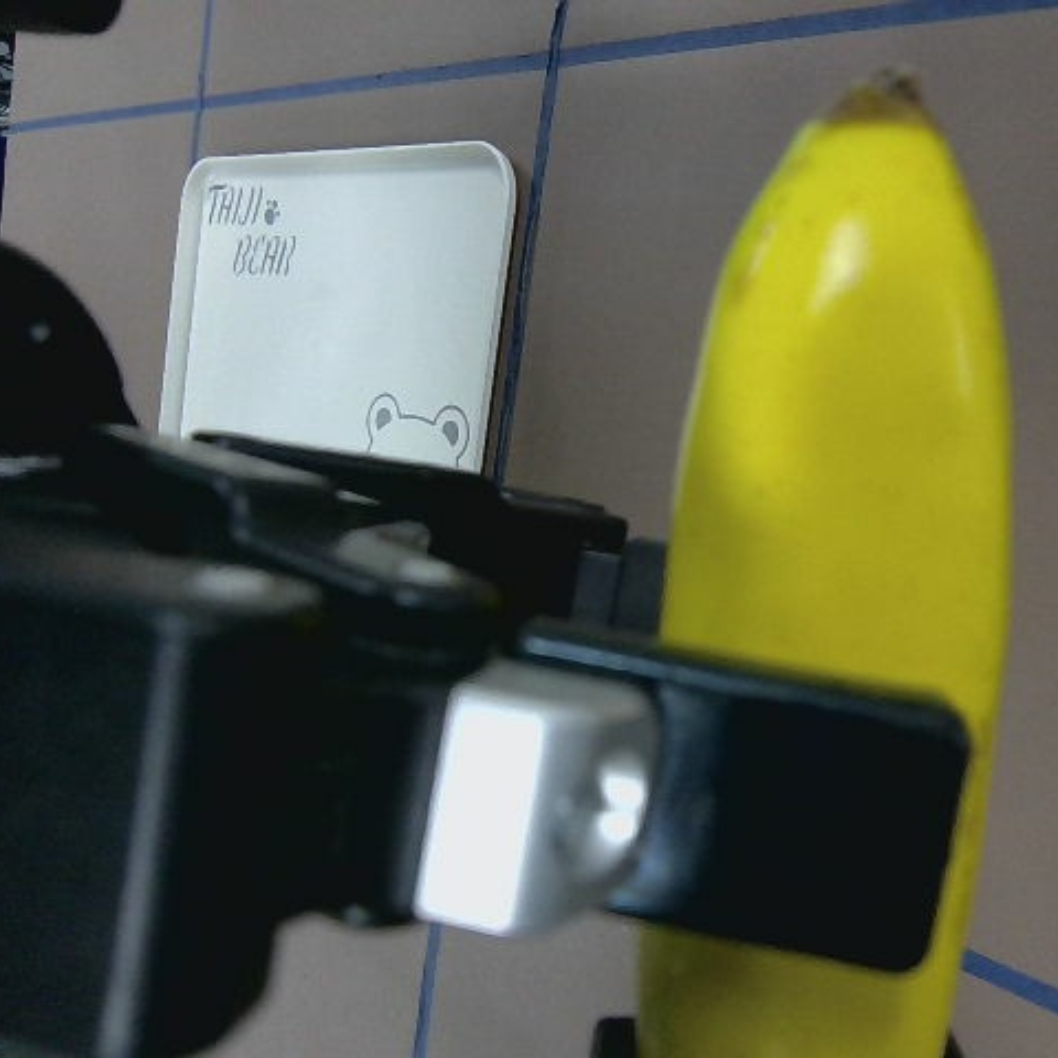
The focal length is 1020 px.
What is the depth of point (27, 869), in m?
0.075
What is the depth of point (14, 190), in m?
1.045
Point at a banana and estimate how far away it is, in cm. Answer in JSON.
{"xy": [838, 538], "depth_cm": 10.5}
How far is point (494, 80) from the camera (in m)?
0.607
